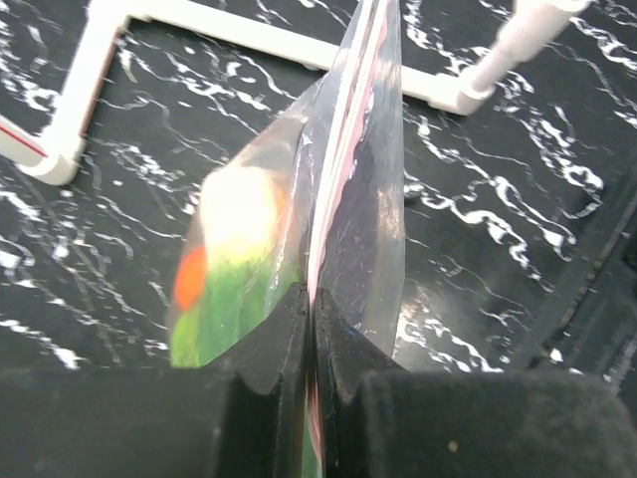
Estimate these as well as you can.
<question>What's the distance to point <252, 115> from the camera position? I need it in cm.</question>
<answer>43.8 cm</answer>
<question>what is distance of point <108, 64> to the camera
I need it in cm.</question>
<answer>43.3 cm</answer>
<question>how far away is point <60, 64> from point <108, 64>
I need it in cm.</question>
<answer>4.8 cm</answer>
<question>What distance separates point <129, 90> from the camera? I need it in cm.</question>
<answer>43.1 cm</answer>
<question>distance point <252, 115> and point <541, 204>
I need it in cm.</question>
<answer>31.4 cm</answer>
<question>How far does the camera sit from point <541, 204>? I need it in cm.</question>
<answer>44.9 cm</answer>
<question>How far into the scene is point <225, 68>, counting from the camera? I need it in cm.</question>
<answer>44.3 cm</answer>
